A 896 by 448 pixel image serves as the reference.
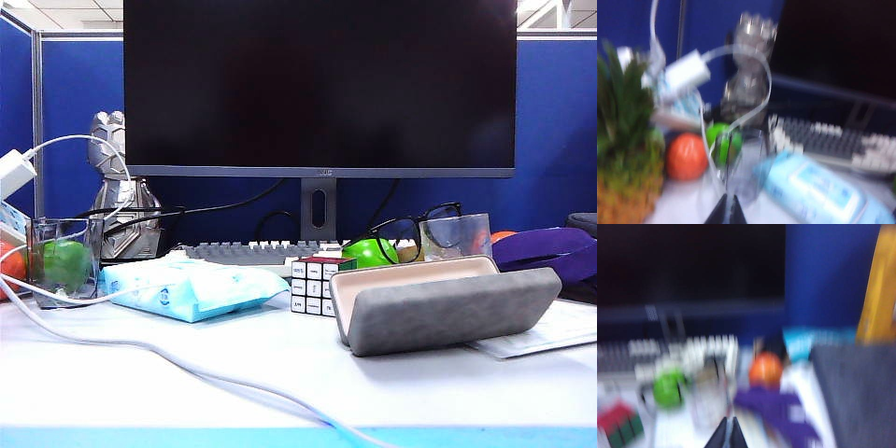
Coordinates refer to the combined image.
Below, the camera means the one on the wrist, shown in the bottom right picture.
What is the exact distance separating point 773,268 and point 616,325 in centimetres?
49.4

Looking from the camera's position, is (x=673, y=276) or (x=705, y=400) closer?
(x=705, y=400)

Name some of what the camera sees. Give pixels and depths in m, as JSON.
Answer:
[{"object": "purple strap", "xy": [776, 408], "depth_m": 0.349}]

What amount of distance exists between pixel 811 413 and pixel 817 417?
11 mm

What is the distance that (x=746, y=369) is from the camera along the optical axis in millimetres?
592

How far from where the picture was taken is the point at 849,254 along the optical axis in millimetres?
531

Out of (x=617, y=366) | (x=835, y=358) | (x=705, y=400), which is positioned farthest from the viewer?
(x=617, y=366)

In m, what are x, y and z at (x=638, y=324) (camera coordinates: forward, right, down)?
(0.632, -0.328, -0.032)

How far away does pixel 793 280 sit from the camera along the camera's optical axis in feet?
1.851

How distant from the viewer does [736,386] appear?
0.521 m

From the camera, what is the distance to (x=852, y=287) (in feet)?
1.860

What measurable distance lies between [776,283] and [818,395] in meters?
0.242

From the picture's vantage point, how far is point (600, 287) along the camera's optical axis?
0.466 m

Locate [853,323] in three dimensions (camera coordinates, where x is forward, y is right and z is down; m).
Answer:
(0.612, 0.300, -0.035)

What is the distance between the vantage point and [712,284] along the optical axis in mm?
462

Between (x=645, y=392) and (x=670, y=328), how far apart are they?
0.614 feet

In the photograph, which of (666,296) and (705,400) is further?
(666,296)

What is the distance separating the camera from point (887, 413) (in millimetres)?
318
